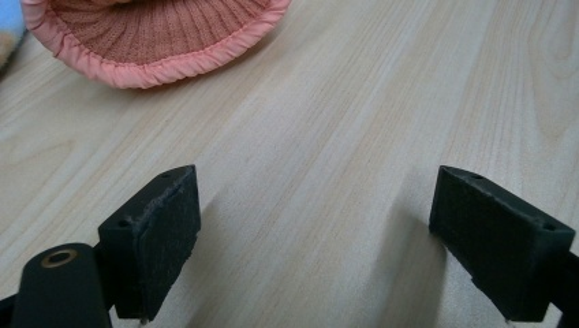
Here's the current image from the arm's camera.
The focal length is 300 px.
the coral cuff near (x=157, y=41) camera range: 116 mm.
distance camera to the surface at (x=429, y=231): 103 mm.
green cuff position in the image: Not found.
